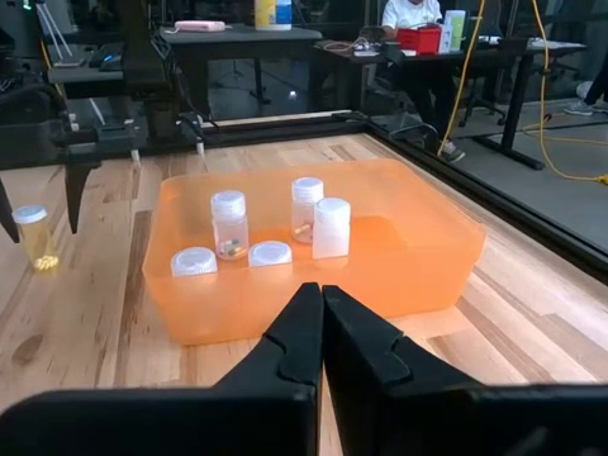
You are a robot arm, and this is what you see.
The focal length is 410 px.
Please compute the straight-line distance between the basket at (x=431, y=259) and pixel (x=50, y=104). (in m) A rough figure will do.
0.3 m.
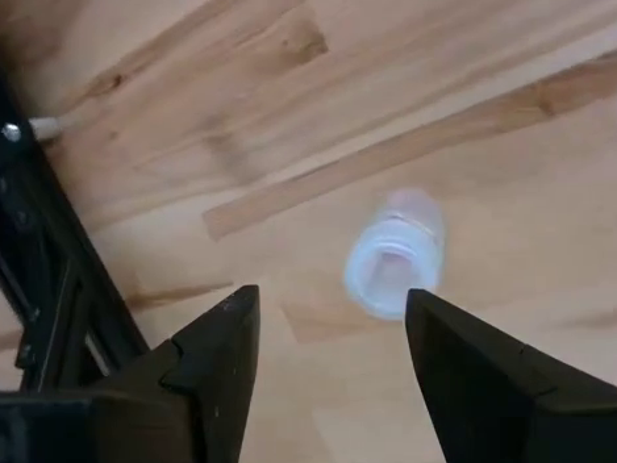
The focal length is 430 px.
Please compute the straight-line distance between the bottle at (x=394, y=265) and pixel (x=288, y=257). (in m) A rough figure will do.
0.1 m.
